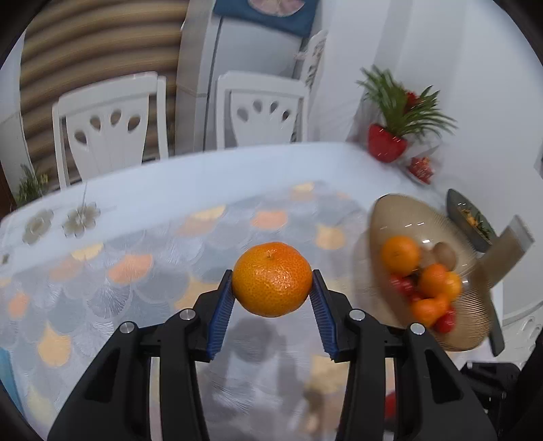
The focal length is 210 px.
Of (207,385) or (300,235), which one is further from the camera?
(300,235)

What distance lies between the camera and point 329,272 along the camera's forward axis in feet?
0.830

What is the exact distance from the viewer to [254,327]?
0.187m

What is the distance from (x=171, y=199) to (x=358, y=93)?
690mm

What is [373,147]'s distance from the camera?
0.647 metres

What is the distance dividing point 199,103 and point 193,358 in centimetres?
103.8

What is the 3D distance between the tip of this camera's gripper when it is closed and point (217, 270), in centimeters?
11.0

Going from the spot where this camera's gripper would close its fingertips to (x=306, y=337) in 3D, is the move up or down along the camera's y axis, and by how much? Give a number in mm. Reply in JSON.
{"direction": "down", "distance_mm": 80}

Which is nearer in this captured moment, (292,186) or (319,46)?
(292,186)

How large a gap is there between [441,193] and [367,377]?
0.866 metres

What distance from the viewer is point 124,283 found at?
173 mm

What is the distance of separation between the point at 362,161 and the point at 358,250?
43.2 cm

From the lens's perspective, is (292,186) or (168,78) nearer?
(292,186)

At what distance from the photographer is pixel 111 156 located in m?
0.442

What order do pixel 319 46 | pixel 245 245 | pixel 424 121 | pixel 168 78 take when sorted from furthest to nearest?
pixel 168 78, pixel 319 46, pixel 424 121, pixel 245 245

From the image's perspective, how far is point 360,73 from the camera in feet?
1.801

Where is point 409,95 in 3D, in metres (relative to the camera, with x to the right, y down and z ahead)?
(0.462, -0.432, 0.493)

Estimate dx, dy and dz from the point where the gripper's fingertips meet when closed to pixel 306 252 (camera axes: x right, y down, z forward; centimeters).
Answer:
(4.6, 0.2, 13.8)

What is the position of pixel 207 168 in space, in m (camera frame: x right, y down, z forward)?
(-0.126, -0.108, 0.388)

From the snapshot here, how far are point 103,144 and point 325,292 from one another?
0.642 meters

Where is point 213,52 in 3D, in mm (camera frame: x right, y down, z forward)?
(-256, -759, 674)

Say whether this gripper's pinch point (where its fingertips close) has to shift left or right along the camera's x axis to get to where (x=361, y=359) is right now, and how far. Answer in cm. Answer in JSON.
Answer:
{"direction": "right", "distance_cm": 2.9}

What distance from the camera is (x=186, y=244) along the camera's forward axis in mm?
234

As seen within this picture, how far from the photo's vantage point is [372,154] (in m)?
0.669

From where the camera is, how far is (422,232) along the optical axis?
0.309 metres

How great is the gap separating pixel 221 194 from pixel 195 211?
0.061 metres

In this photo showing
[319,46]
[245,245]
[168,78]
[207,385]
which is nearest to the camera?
[207,385]
